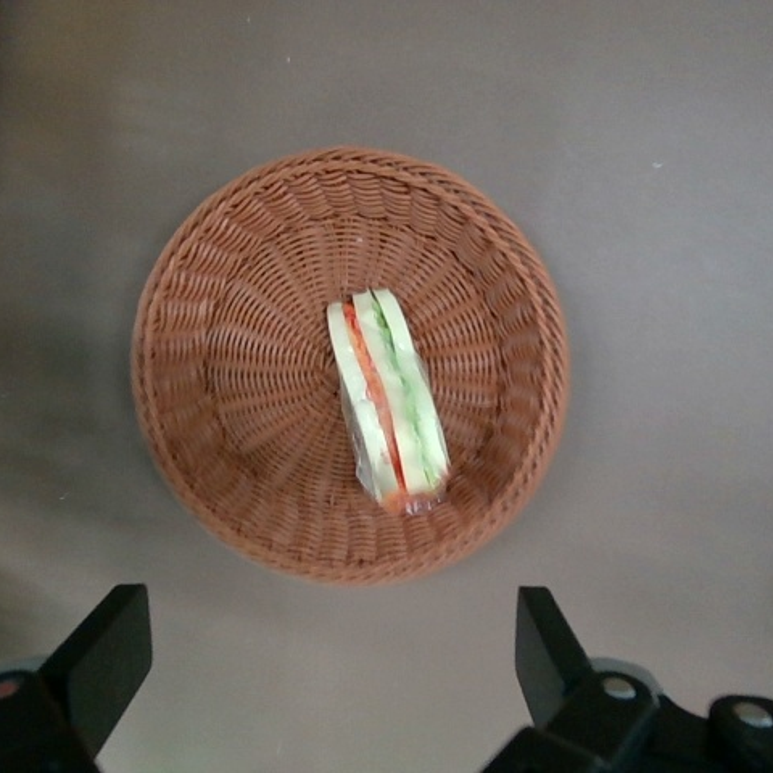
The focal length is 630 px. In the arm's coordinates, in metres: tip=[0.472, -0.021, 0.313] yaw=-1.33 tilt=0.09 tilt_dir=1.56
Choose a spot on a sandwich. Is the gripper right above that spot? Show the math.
Sandwich: pixel (387, 401)
Spot straight below the gripper: (391, 433)
Gap right in the picture ≈ -0.003 m
Gap up in the picture ≈ 0.016 m
Picture right, in the arm's axes = (cos(yaw), sin(yaw)) = (cos(-1.33), sin(-1.33)) = (0.238, -0.971)
Picture up, in the arm's axes = (-sin(yaw), cos(yaw)) = (0.971, 0.238)
Move = gap right · picture right + gap up · picture up = -0.003 · (0.238, -0.971) + 0.016 · (0.971, 0.238) = (0.015, 0.007) m
Target = tip + move = (0.472, -0.021) + (0.015, 0.007) = (0.487, -0.014) m
Distance to move = √(0.015² + 0.007²) = 0.017 m
Lined up (within 0.02 m)? 0.017 < 0.02, so yes
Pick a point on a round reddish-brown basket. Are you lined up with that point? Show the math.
Round reddish-brown basket: pixel (235, 338)
Spot straight below the gripper: (391, 433)
Gap right in the picture ≈ -0.120 m
Gap up in the picture ≈ 0.051 m
Picture right, in the arm's axes = (cos(yaw), sin(yaw)) = (cos(-1.33), sin(-1.33)) = (0.238, -0.971)
Picture up, in the arm's axes = (-sin(yaw), cos(yaw)) = (0.971, 0.238)
Move = gap right · picture right + gap up · picture up = -0.120 · (0.238, -0.971) + 0.051 · (0.971, 0.238) = (0.021, 0.129) m
Target = tip + move = (0.472, -0.021) + (0.021, 0.129) = (0.493, 0.108) m
Distance to move = √(0.021² + 0.129²) = 0.131 m
Lined up (within 0.02 m)? 0.131 ≥ 0.02, so no
